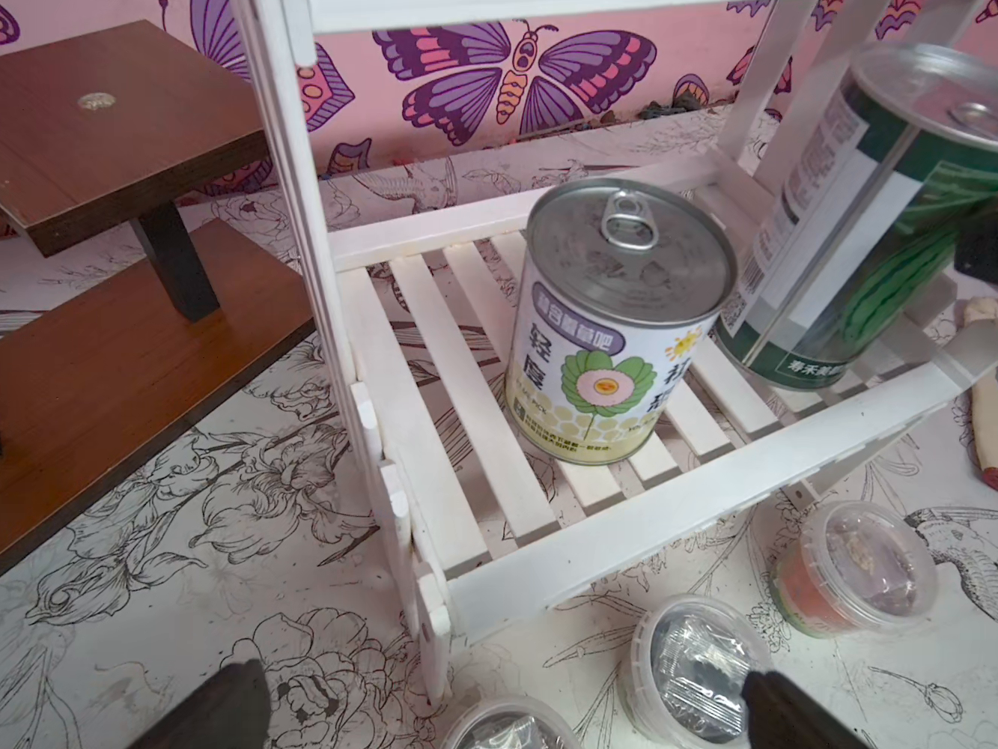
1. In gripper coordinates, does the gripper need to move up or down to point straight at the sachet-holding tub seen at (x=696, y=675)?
down
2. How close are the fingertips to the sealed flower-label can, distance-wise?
~4.0 inches
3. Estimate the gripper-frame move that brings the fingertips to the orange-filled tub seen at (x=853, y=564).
right by 7.7 inches, then down by 4.4 inches, then forward by 6.0 inches
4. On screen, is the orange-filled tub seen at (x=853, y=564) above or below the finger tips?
above
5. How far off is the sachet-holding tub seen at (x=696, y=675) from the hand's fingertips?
~7.5 inches
